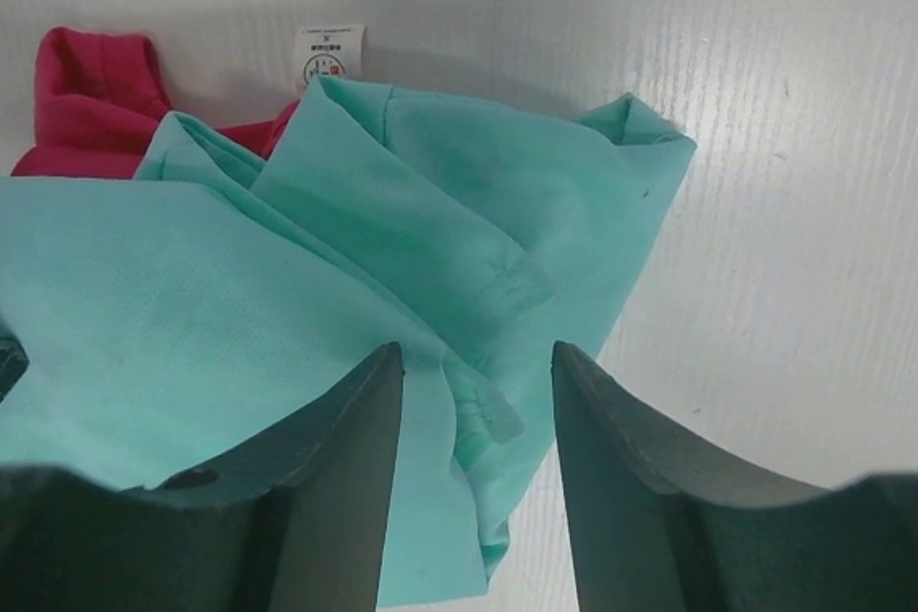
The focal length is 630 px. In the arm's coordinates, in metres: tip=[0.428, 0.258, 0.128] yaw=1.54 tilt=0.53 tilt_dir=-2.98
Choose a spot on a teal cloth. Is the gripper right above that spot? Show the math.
Teal cloth: pixel (185, 301)
Spot straight below the gripper: (493, 286)
Error right in the picture ≈ -0.078 m
Error up in the picture ≈ 0.007 m (as if seen from straight overhead; perspective puts the point's pixel below the landing spot)
Picture right, in the arm's axes = (cos(yaw), sin(yaw)) = (cos(1.54), sin(1.54)) = (0.031, 1.000)
Picture up, in the arm's axes = (-sin(yaw), cos(yaw)) = (-1.000, 0.031)
Move = error right * picture right + error up * picture up = -0.078 * (0.031, 1.000) + 0.007 * (-1.000, 0.031) = (-0.009, -0.078) m
New position = tip + move = (0.428, 0.258) + (-0.009, -0.078) = (0.419, 0.180) m
Distance to move = sqrt((-0.009)^2 + (-0.078)^2) = 0.079 m
Lined up (within 0.02 m)? 0.079 >= 0.02, so no
